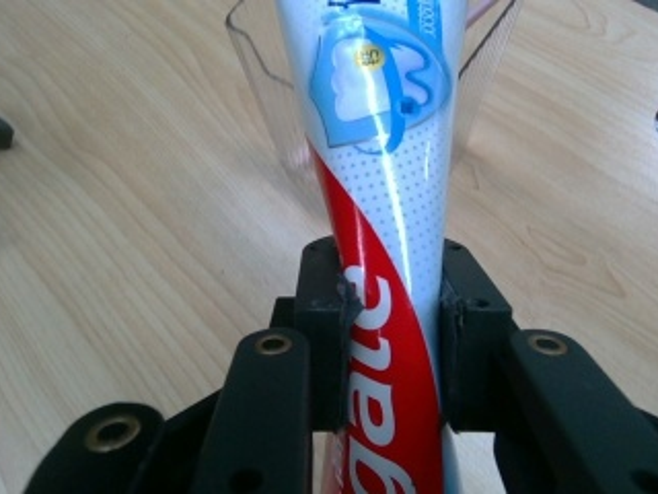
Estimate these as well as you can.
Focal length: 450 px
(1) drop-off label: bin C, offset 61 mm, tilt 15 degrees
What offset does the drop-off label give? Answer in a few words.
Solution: 61 mm
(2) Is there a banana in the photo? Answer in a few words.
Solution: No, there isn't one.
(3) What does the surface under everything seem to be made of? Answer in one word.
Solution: Wood
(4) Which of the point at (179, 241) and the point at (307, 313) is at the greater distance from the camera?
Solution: The point at (179, 241)
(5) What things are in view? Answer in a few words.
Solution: Toothpaste tube, clear container, black gripper, wooden surface
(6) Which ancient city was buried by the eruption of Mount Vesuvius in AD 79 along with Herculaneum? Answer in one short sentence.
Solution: Pompeii was buried by the eruption.
